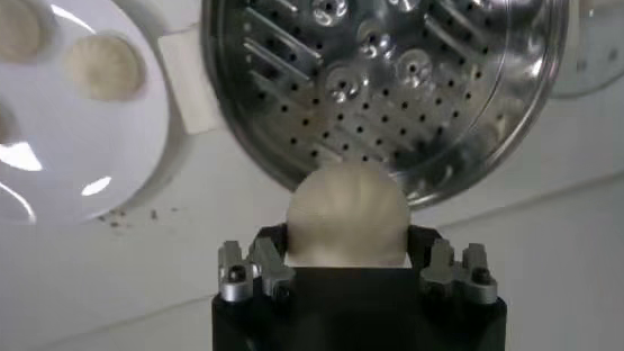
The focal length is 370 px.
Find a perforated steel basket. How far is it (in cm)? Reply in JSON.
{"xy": [416, 39], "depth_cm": 36.2}
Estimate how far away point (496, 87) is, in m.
0.372
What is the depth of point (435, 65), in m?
0.370
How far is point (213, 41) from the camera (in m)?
0.275
